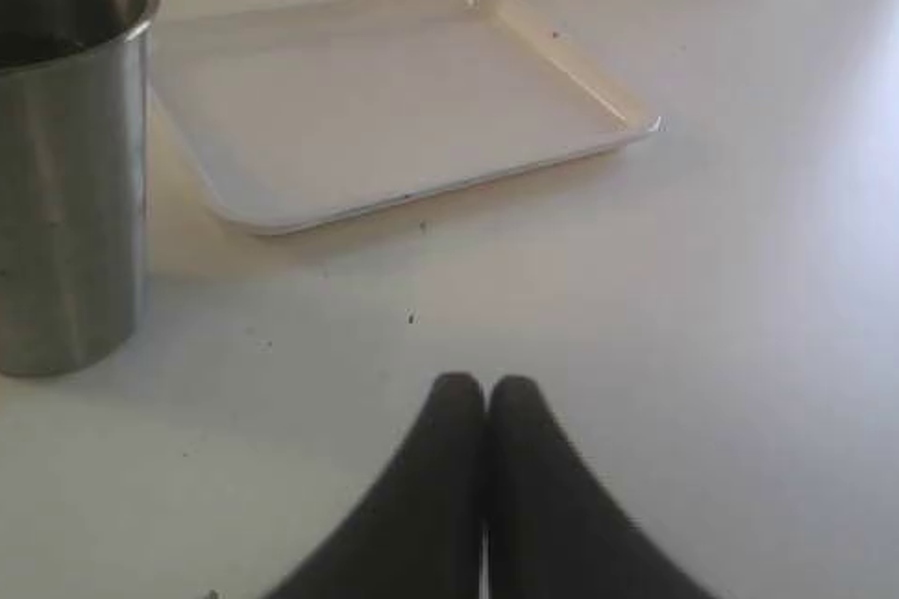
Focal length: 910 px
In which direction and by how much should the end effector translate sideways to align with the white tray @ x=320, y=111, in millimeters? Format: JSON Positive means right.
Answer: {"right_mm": -76}
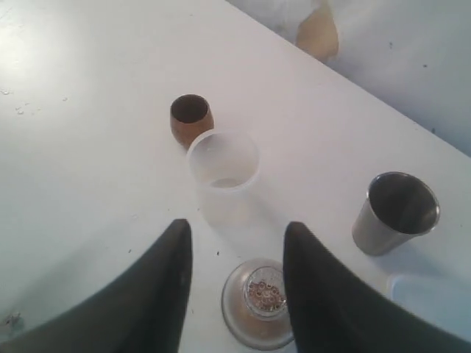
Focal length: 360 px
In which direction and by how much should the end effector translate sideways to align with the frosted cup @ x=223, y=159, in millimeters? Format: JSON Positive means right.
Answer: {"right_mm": -14}
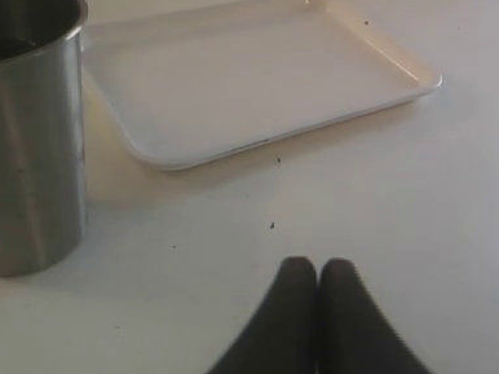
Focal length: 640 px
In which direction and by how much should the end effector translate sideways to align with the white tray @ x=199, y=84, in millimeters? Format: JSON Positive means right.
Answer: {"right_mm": -78}
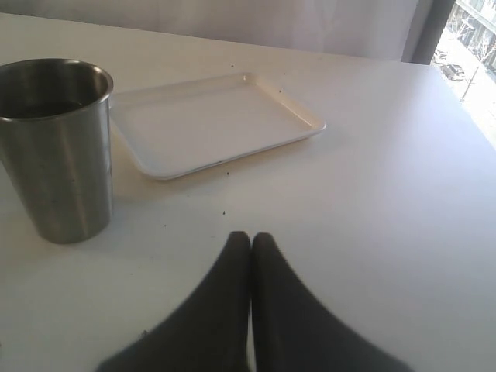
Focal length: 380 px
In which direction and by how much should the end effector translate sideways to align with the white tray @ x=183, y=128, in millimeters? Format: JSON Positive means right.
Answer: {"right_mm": -75}
